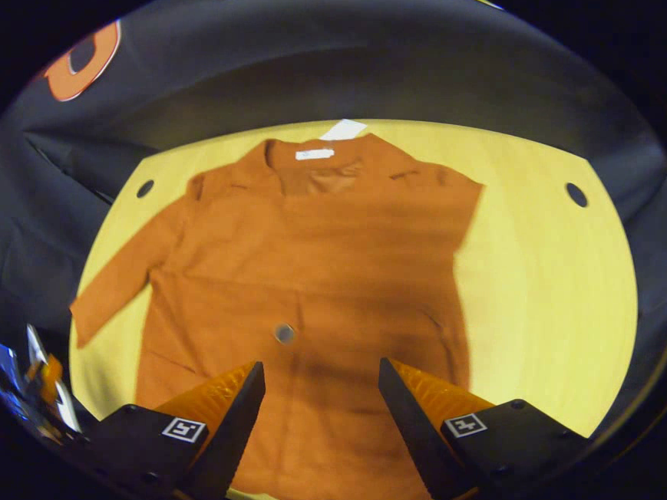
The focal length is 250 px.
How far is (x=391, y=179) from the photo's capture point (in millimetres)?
300

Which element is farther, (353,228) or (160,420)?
(353,228)

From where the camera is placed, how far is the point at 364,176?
312 millimetres

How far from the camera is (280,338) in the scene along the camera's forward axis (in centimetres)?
23.3

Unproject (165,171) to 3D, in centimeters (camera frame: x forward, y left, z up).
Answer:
(44.0, 37.6, 21.2)

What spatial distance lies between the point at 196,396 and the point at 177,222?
0.336 meters

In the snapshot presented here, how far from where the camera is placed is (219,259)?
0.286 meters

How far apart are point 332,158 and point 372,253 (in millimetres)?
187

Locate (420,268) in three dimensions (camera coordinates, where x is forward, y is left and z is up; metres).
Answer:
(0.241, -0.089, -0.021)

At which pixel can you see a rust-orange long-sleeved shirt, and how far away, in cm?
(318, 275), 25.4 cm

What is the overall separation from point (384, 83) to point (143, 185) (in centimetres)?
56.2

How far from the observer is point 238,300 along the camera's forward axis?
0.263 metres

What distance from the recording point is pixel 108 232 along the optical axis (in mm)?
404

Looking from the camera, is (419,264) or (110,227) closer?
(419,264)

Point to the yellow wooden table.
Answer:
(540,291)

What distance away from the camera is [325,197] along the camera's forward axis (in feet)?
0.995

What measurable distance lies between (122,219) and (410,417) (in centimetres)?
63.0

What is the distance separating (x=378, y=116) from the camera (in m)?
0.381

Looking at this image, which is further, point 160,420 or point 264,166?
point 264,166
